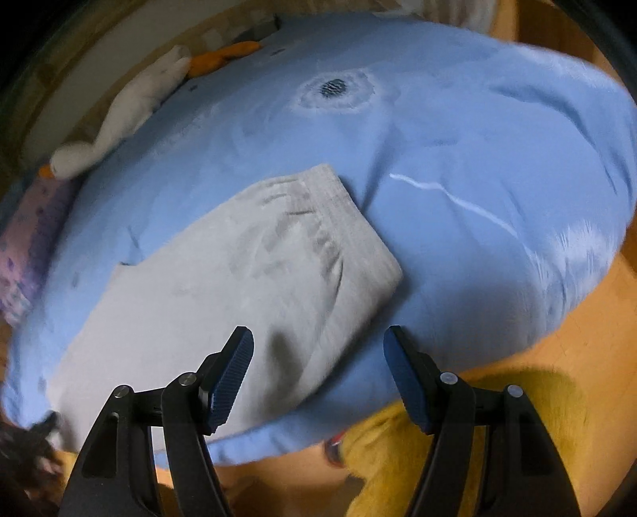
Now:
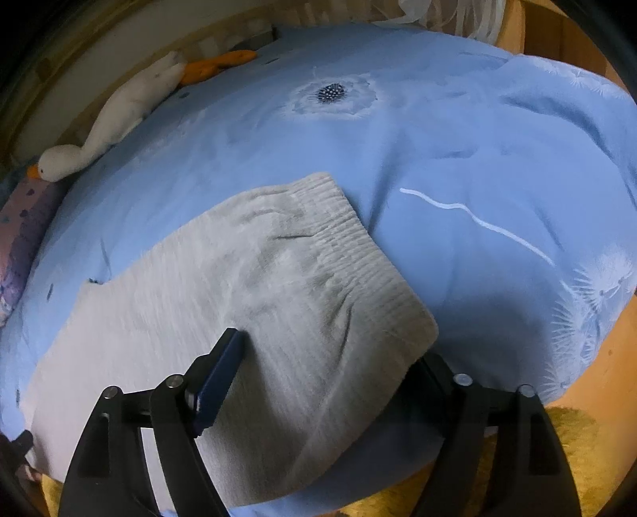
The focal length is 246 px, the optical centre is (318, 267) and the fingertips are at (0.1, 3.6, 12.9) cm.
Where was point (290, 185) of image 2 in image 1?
[300, 174]
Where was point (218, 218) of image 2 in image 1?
[242, 201]
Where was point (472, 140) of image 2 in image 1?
[458, 128]
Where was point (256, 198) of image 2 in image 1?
[273, 185]
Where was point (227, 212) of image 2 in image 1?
[250, 196]
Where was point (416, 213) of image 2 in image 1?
[403, 194]
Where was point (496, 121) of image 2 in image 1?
[482, 110]
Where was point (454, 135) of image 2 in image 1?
[442, 124]
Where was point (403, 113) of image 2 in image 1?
[397, 104]
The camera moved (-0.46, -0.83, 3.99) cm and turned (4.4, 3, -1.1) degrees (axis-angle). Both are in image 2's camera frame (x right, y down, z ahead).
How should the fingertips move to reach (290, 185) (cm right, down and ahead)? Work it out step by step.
Match in image 1: (300, 174)
Lens distortion: small
With the camera's turn undone = (300, 174) rotated by (-4.4, -3, 1.1) degrees = (289, 194)
Shift in y = 194 − 185 = 9 px, too small to triangulate
Depth by eye ≈ 13.4 cm
Right of the camera ≈ -1.6 cm
Down from the camera ≈ -4.7 cm
Offset = (right, down, depth) − fingertips = (-1.6, -4.7, 13.4) − (0.1, 3.6, 12.9) = (-1.7, -8.3, 0.5) cm
If I closed now, would that point be between the fingertips? no
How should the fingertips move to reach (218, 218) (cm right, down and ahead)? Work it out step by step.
Match in image 1: (242, 201)
Lens distortion: too large to triangulate
Depth by eye ≈ 14.2 cm
Right of the camera ≈ -6.2 cm
Down from the camera ≈ -3.1 cm
Offset = (right, down, depth) − fingertips = (-6.2, -3.1, 14.2) − (0.1, 3.6, 12.9) = (-6.3, -6.7, 1.3) cm
If I closed now, would that point be between the fingertips? no
